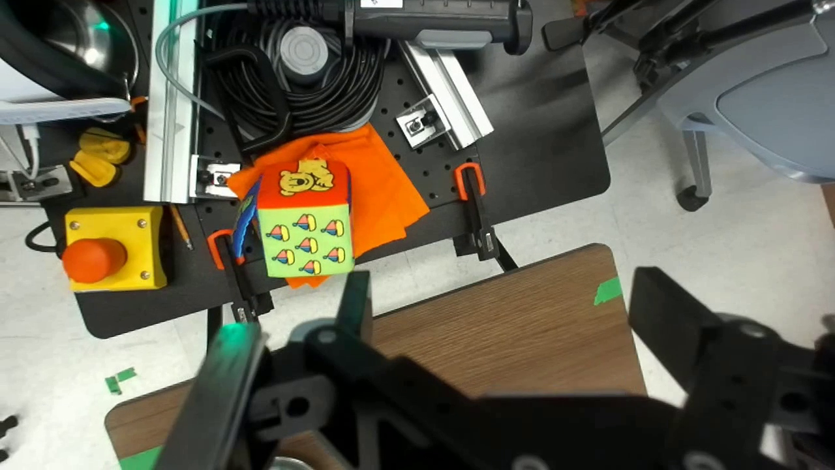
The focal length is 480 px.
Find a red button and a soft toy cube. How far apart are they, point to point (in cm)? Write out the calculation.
Red button: pixel (94, 260), depth ~ 43.0 cm
Soft toy cube: pixel (306, 222), depth ~ 41.7 cm
Gap across the image ~ 19.6 cm
Depth gap = 43.0 - 41.7 = 1.3 cm
Distance = sqrt(gap across the image**2 + depth gap**2) = sqrt(19.6**2 + 1.3**2) = 19.6 cm
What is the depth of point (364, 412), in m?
0.093
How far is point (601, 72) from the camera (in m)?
1.309
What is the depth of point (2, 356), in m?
1.107
